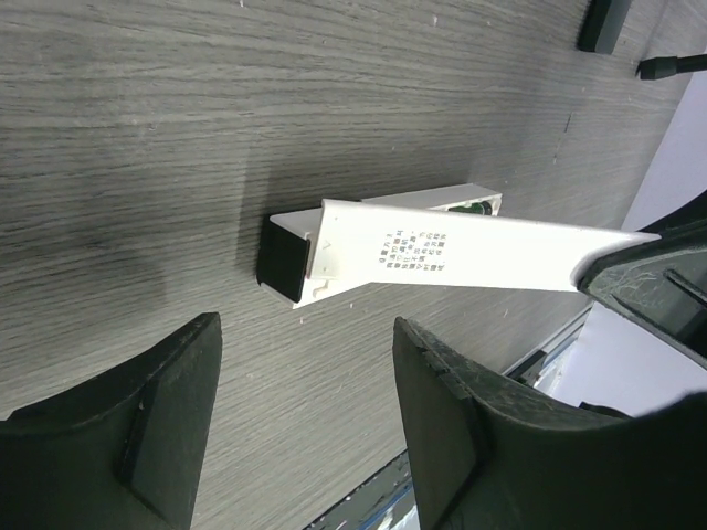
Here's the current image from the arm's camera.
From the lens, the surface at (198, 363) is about 116mm away.
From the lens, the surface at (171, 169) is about 133mm away.
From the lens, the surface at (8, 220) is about 106mm away.
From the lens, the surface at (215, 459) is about 206mm away.
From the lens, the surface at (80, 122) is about 109mm away.
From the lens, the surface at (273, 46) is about 143mm away.
